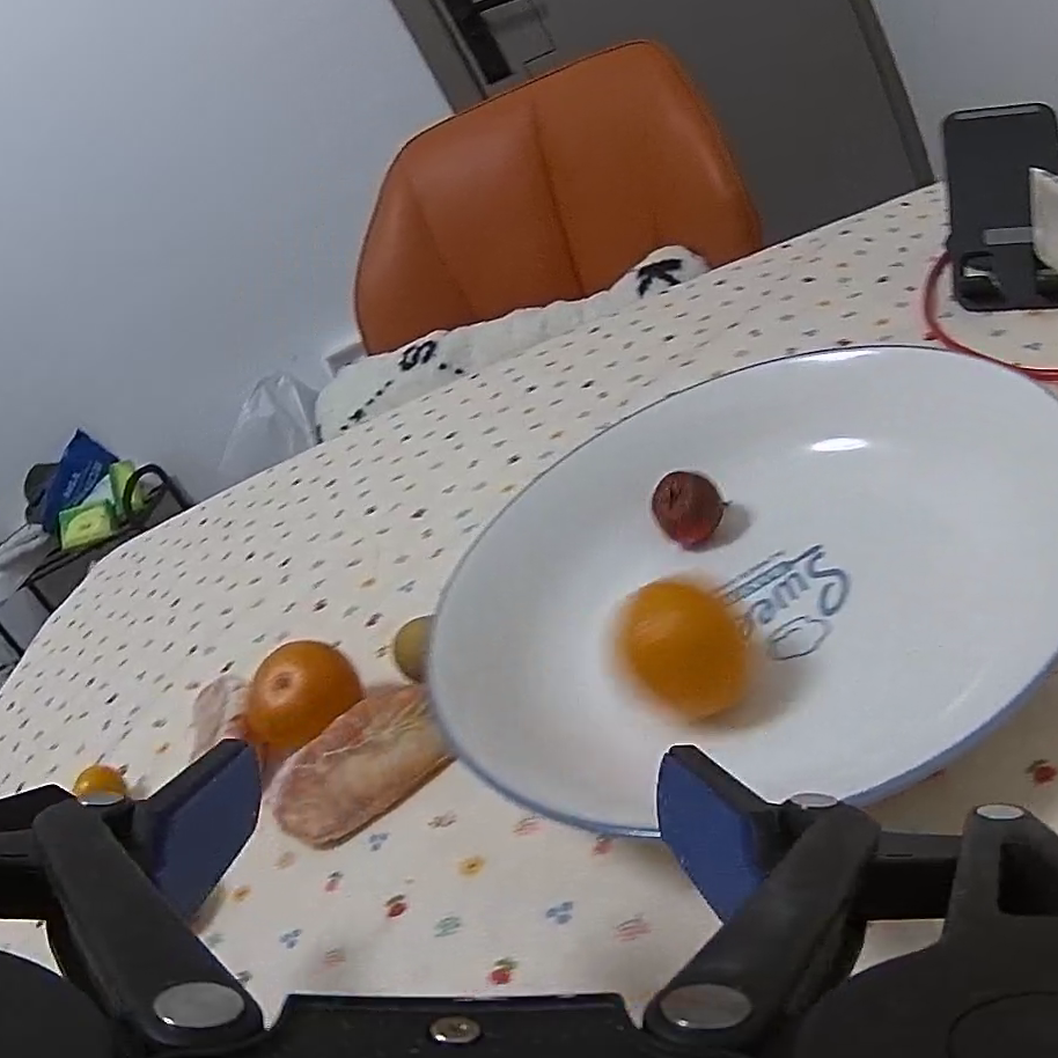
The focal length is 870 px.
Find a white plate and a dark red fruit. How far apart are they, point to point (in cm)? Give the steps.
White plate: at (998, 434), depth ≈ 22.4 cm
Dark red fruit: at (685, 509), depth ≈ 28.3 cm
Difference across the image ≈ 9.0 cm
Depth difference = 28.3 - 22.4 = 5.9 cm
Straight-line distance = √(difference across the image² + depth difference²) = √(9.0² + 5.9²) = 10.8 cm
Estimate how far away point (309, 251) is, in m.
1.75
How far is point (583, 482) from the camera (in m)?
0.32
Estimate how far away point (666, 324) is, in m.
0.50
